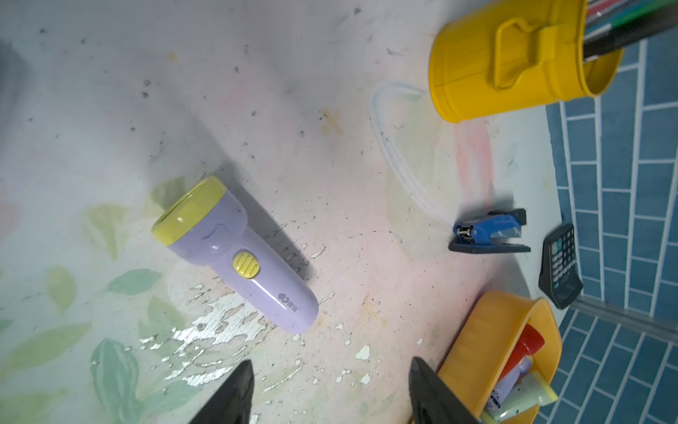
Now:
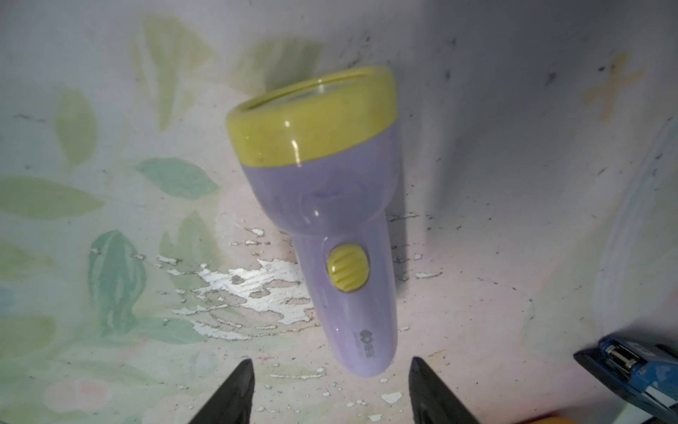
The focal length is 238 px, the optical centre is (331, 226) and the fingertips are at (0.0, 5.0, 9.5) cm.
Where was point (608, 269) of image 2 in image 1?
[414, 191]
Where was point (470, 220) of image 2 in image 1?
[317, 210]
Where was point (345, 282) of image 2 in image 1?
[248, 271]
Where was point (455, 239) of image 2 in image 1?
[317, 224]
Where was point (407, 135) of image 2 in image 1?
[251, 190]
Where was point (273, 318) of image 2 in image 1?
[240, 341]
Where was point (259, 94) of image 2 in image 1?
[162, 213]
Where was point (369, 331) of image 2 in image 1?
[283, 293]
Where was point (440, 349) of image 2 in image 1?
[365, 295]
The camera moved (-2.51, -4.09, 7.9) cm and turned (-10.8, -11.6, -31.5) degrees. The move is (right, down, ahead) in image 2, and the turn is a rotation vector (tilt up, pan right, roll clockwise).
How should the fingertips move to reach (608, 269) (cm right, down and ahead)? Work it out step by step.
In image 1: (414, 191)
Lens distortion: small
Without the rotation = (414, 191) rotated by (10.8, 11.6, 31.5) degrees = (494, 210)
Shift in x = 494 − 608 = -114 px
Pixels from centre = 494 − 331 = 163 px
Depth = (focal length × move right − pixels from centre × move ahead) ÷ shift = (238 × (-2.51) − 163 × 7.9) ÷ (-114) = (-597.38 − 1287.7) ÷ (-114) = -1885.08 ÷ (-114) = 16.5 cm
Right of the camera ≈ 19.3 cm
Down from the camera ≈ 2.8 cm
Offset = (right, down, depth) − fingertips = (19.3, 2.8, 16.5) − (0.0, 5.0, 9.5) = (19.3, -2.2, 7.0) cm
Would closing now pinch that exact spot? no
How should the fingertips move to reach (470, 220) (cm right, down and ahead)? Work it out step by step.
In image 1: (317, 210)
Lens distortion: small
Without the rotation = (317, 210) rotated by (10.8, 11.6, 31.5) degrees = (387, 174)
Shift in x = 387 − 470 = -83 px
Pixels from centre = 387 − 331 = 56 px
Depth = (focal length × move right − pixels from centre × move ahead) ÷ shift = (238 × (-2.51) − 56 × 7.9) ÷ (-83) = (-597.38 − 442.4) ÷ (-83) = -1039.78 ÷ (-83) = 12.5 cm
Right of the camera = (x − centre x) × depth ÷ focal length = (470 − 331) × 12.5 ÷ 238 = 7.3 cm
Down from the camera = (y − centre y) × depth ÷ focal length = (220 − 226) × 12.5 ÷ 238 = -0.3 cm
Offset = (right, down, depth) − fingertips = (7.3, -0.3, 12.5) − (0.0, 5.0, 9.5) = (7.3, -5.3, 3.0) cm
Would closing now pinch that exact spot? no
